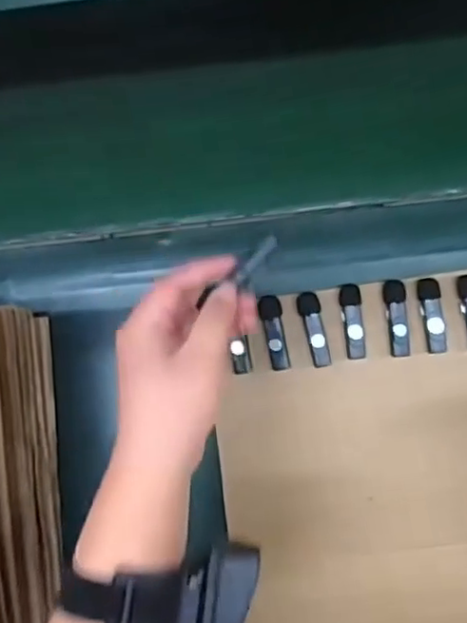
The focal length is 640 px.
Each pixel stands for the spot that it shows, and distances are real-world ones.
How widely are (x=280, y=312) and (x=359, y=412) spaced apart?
0.109m

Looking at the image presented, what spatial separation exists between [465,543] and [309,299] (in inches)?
9.48

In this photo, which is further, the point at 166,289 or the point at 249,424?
the point at 249,424

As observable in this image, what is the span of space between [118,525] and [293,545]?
0.249 metres

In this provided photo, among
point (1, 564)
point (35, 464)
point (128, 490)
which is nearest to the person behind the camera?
point (128, 490)

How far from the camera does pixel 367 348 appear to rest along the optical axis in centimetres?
54.9

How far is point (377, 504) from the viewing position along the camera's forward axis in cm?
55.0

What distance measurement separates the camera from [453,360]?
1.773 ft

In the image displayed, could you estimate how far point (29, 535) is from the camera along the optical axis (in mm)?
508

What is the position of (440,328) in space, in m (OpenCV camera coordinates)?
(0.174, 0.014, 0.533)

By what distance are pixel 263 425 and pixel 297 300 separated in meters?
0.112

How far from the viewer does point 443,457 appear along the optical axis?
54.5 cm

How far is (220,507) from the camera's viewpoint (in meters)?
0.557

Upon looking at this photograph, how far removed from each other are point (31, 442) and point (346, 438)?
0.858ft

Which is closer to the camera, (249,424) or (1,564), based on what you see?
(1,564)

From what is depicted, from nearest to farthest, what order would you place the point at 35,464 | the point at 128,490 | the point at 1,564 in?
the point at 128,490 → the point at 1,564 → the point at 35,464

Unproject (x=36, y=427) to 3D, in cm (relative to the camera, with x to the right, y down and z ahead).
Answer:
(-16.4, 9.6, 54.3)

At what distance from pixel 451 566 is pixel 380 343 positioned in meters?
0.192

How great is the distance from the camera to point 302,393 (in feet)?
1.820

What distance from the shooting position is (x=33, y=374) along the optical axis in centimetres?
54.7

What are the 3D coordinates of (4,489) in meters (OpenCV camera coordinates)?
(-0.165, 0.128, 0.472)

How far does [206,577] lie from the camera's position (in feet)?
1.169

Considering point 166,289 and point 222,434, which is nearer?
point 166,289
